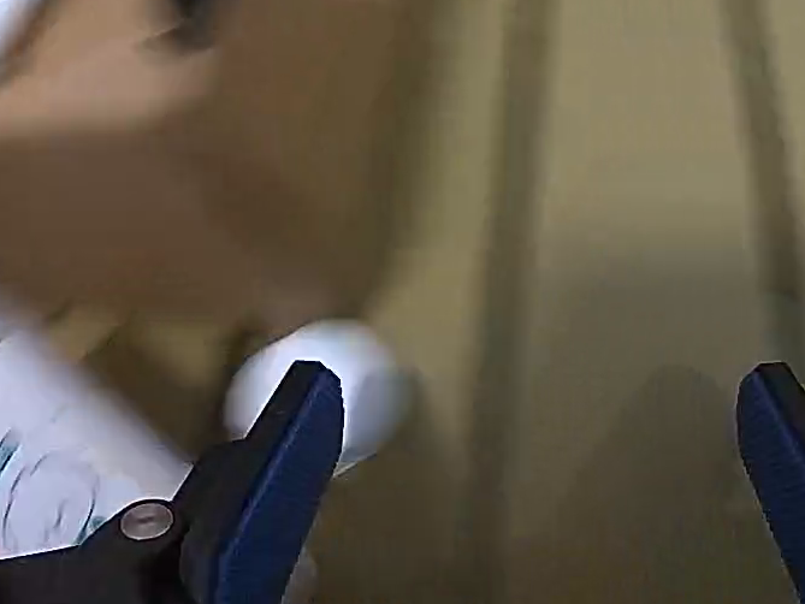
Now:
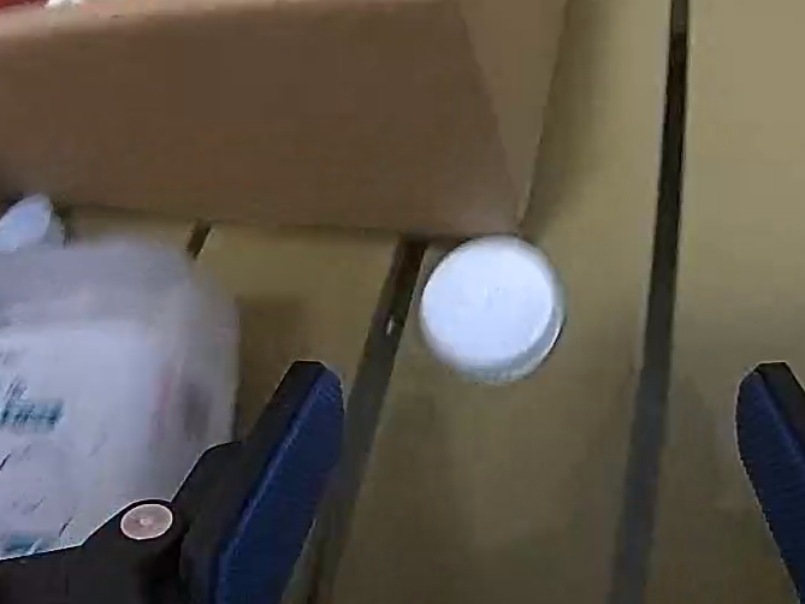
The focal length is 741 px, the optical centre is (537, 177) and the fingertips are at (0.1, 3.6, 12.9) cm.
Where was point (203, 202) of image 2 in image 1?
[49, 282]
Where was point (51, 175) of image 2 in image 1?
out of view
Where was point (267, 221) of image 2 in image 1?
[108, 298]
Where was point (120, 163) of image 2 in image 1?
out of view
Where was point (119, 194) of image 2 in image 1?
out of view
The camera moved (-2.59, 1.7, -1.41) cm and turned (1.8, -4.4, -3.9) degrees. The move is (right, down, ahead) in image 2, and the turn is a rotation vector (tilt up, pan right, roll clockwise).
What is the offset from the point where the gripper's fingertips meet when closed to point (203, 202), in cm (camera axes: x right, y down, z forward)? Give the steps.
Match in image 1: (49, 282)
Lens distortion: too large to triangulate
Depth ≈ 16.6 cm
Right of the camera ≈ -8.1 cm
Down from the camera ≈ 0.6 cm
Offset = (right, down, depth) - fingertips = (-8.1, 0.6, 16.6) - (0.1, 3.6, 12.9) = (-8.2, -3.0, 3.7) cm
Is that point where the fingertips would close? no
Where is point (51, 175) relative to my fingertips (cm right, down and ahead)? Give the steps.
Match in image 1: out of view, so can't triangulate
Depth ≈ 17.1 cm
Right of the camera ≈ -13.3 cm
Down from the camera ≈ -0.1 cm
Offset = (right, down, depth) - fingertips = (-13.3, -0.1, 17.1) - (0.1, 3.6, 12.9) = (-13.4, -3.7, 4.2) cm
Is that point where the fingertips would close? no
